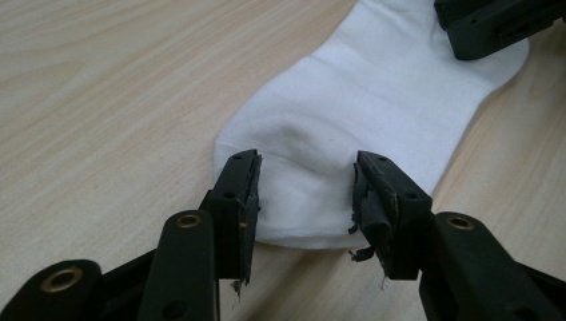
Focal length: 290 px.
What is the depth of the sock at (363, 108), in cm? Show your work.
True span ≈ 8.6 cm
Opposite edges: (313, 52), (433, 187)
Span in the image = √((433 - 313)² + (187 - 52)²) = 181 px
Depth = focal length × true span / span in the image = 290 × 8.6 / 181 = 13.8 cm
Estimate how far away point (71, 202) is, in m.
0.11
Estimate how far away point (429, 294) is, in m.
0.07
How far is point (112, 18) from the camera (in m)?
0.15
